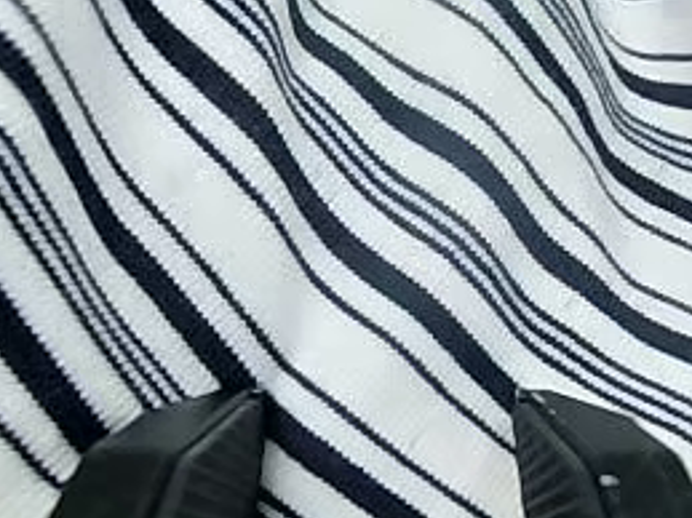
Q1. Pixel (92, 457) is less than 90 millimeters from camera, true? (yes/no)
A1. Yes.

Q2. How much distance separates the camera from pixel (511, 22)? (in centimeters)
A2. Around 12.5 centimeters.

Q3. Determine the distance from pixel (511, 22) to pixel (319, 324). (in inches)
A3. Around 2.3 inches.

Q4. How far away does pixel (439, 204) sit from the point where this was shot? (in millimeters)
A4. Pixel (439, 204) sits about 109 millimeters away.

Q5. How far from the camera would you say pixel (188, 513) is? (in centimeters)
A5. Approximately 6.8 centimeters.

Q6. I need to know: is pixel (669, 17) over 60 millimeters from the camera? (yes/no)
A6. Yes.

